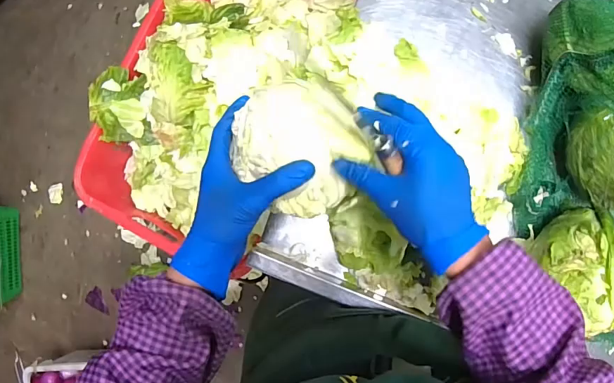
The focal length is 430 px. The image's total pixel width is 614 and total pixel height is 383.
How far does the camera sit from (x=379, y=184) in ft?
1.133

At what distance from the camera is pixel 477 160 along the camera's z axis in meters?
0.479

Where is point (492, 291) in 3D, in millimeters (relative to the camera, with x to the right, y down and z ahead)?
(141, 73, 298)

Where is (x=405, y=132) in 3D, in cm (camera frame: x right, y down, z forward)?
(7.8, -4.8, 33.8)

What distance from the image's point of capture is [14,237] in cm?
142.0

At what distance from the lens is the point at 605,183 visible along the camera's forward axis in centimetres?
41.9

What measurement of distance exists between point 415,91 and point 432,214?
0.211 m

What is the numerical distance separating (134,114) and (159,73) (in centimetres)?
11.4

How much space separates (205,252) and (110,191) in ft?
1.923

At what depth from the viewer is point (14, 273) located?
140.1cm

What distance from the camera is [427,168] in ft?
1.071

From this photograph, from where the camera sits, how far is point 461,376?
0.336 m

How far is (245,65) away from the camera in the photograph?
751 mm

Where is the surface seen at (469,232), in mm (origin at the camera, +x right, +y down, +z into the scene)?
(131, 30, 331)

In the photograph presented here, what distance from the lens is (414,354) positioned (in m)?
0.348
